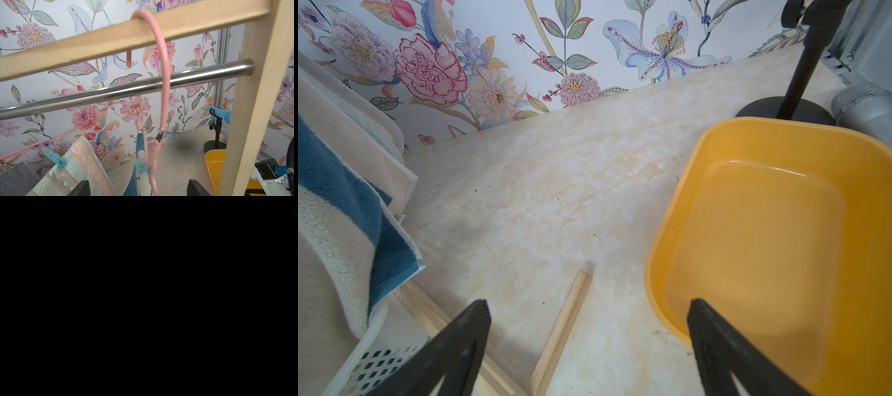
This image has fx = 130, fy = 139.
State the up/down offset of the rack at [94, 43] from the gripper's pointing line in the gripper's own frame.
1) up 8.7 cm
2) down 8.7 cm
1
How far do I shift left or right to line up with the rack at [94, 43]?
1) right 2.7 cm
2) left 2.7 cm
2
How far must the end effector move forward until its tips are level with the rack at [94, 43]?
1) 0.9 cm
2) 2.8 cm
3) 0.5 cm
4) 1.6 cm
2
